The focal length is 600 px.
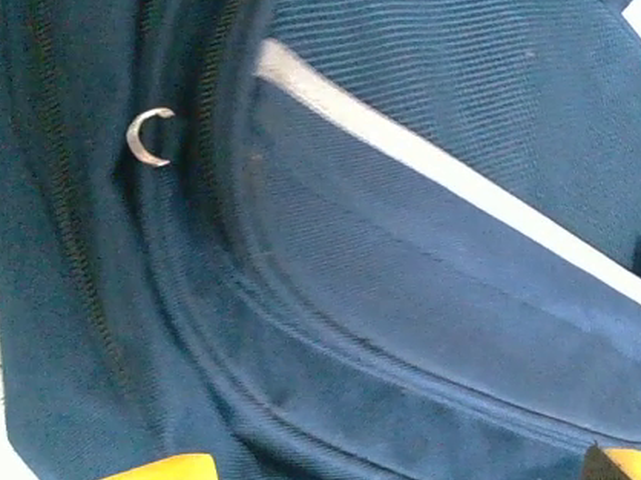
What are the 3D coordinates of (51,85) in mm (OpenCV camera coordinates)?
(-62, -36, 148)

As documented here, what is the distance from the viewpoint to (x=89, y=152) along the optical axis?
14.1 centimetres

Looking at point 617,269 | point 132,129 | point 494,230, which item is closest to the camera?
point 132,129

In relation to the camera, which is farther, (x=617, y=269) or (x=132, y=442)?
(x=617, y=269)

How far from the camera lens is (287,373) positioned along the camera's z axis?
0.507ft

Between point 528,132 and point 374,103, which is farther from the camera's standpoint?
point 528,132

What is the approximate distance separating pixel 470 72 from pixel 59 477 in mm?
164

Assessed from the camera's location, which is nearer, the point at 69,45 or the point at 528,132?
the point at 69,45

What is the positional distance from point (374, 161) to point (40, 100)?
0.265ft

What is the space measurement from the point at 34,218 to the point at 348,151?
0.078m

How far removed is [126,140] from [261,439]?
0.260 ft

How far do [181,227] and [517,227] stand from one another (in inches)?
3.97

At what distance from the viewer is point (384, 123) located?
0.158m

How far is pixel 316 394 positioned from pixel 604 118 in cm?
15.3

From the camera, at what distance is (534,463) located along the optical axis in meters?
0.194

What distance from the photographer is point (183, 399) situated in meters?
0.140

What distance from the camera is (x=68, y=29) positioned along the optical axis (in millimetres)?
147

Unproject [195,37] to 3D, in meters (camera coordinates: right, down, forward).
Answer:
(-0.029, -0.047, 0.145)

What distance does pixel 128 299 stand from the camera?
0.451 ft

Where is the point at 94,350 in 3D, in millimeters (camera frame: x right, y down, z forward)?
(-52, 26, 145)

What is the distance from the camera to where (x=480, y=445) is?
0.603 ft

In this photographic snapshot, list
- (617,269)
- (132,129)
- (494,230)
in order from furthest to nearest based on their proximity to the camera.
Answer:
(617,269) > (494,230) > (132,129)

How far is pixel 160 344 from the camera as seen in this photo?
0.138m
